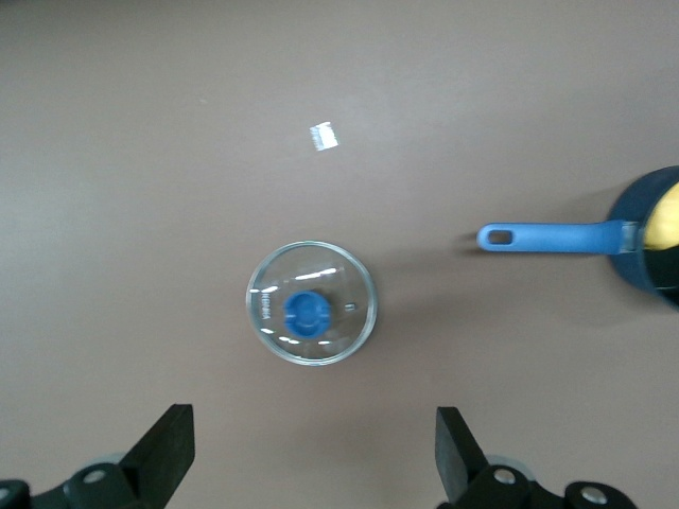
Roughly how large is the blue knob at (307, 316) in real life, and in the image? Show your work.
Physical size: about 6.1 cm
Opposite edges: (306, 292), (309, 338)
Size in the image = sqrt((309 - 306)^2 + (338 - 292)^2) = 46 px
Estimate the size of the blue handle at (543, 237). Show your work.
Physical size: about 17.2 cm
Opposite edges: (477, 237), (634, 237)
Size in the image = 634 - 477 = 157 px
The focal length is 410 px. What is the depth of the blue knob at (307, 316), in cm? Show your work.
Distance from the camera = focal length * physical size / size in the image = 410 * 6.1 / 46 = 54.4 cm
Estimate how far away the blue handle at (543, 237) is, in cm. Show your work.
Distance from the camera = focal length * physical size / size in the image = 410 * 17.2 / 157 = 44.9 cm
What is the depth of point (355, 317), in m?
0.549
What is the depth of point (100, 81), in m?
0.513
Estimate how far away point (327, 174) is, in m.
0.516
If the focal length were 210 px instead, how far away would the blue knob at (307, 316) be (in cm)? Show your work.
Distance from the camera = focal length * physical size / size in the image = 210 * 6.1 / 46 = 27.8 cm
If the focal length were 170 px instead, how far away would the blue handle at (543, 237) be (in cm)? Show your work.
Distance from the camera = focal length * physical size / size in the image = 170 * 17.2 / 157 = 18.6 cm
